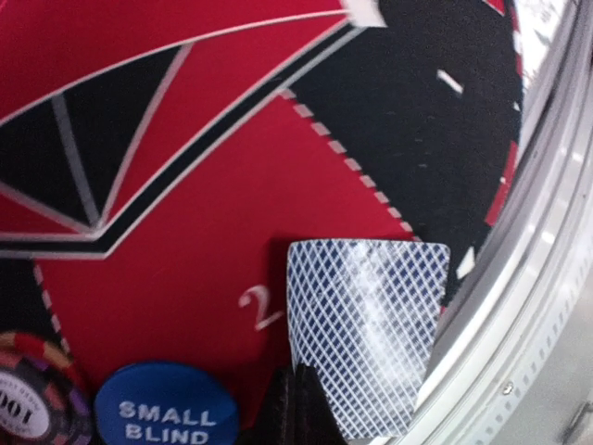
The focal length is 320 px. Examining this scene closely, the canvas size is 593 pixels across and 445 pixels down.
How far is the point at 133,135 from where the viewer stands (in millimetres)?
75

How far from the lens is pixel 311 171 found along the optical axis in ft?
0.30

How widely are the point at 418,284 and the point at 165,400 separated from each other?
89mm

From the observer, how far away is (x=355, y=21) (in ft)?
0.30

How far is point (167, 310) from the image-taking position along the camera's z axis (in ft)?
0.27

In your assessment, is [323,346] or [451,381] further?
[451,381]

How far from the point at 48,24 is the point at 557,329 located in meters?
0.33

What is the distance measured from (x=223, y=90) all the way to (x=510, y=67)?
14.3 cm

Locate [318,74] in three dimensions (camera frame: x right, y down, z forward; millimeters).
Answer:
(7, -44, 90)

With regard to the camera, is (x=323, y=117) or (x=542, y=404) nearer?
(x=323, y=117)

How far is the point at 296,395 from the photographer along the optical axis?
7.7 centimetres

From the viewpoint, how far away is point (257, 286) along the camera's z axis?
90mm

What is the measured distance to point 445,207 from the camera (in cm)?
11.2

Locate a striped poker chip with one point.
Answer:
[28,408]

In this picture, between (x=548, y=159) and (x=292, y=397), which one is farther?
(x=548, y=159)

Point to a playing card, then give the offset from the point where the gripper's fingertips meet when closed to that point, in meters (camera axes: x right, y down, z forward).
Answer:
(366, 329), offset (0.023, -0.016, 0.001)

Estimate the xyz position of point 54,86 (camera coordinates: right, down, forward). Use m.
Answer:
(-0.066, -0.036, 0.065)

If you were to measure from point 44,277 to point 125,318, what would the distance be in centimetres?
2.7

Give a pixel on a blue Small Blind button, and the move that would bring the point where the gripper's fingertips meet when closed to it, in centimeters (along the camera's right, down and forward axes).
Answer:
(167,416), offset (-4.0, 1.0, -1.3)

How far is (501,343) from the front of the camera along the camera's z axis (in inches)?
5.69
